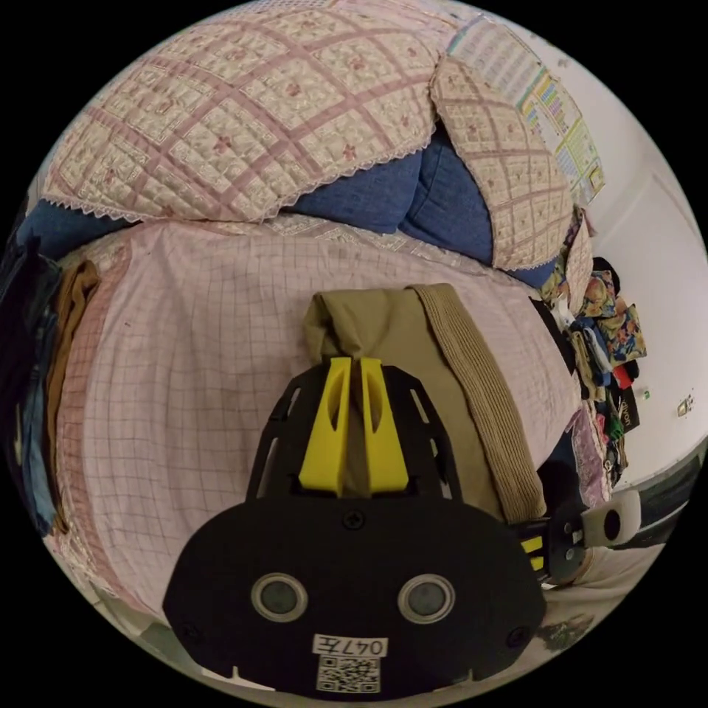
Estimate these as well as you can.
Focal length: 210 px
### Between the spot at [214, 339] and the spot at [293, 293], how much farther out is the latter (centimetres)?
7

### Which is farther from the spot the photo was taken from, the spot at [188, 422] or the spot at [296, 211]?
spot at [296, 211]

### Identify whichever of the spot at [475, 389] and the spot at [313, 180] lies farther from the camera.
spot at [313, 180]

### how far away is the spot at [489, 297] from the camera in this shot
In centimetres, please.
60

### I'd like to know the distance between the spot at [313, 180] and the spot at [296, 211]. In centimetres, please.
10

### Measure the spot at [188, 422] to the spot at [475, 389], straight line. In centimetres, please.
38

